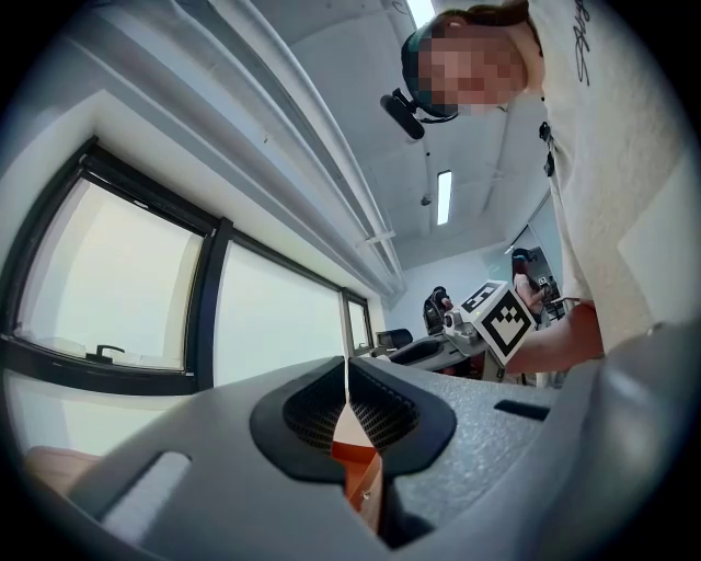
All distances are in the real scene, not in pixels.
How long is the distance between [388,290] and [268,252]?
2883mm

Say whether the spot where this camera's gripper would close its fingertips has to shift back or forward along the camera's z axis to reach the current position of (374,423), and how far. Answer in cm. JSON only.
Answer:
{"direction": "back", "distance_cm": 3.3}

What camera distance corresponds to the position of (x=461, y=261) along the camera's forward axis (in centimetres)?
345.6

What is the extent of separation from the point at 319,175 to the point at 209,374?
3.952 ft

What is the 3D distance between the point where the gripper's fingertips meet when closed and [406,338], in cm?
138.6

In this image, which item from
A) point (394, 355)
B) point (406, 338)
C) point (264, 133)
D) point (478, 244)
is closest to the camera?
point (394, 355)

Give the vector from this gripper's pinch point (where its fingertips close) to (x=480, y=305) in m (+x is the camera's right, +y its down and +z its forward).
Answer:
(0.137, -0.022, 0.044)

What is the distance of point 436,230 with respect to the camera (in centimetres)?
392.6

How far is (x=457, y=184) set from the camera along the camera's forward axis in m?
2.711

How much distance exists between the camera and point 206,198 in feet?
2.207

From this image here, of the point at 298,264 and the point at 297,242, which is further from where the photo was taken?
the point at 298,264

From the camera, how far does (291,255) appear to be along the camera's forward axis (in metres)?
1.369

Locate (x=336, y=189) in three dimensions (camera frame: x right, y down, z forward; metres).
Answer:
(-0.091, -0.614, 1.068)

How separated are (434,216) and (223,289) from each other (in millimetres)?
3973

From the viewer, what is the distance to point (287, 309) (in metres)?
1.295

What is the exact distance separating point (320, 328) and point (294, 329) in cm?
39.1

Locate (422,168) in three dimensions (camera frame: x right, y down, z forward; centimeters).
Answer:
(117.0, -176.3, 226.2)

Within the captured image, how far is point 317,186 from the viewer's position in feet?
3.184

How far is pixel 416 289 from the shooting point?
12.114ft

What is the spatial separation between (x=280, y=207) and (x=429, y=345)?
3.704 ft

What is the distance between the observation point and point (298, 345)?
4.190 feet

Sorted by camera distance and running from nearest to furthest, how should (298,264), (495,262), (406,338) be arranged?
(406,338), (298,264), (495,262)

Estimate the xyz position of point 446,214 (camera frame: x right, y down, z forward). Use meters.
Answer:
(1.728, -1.127, 2.609)

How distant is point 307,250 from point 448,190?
2.265 m

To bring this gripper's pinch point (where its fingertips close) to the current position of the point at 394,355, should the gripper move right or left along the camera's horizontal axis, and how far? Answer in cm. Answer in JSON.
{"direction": "right", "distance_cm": 5.9}

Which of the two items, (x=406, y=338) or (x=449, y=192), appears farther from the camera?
(x=449, y=192)

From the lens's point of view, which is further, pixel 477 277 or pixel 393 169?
pixel 477 277
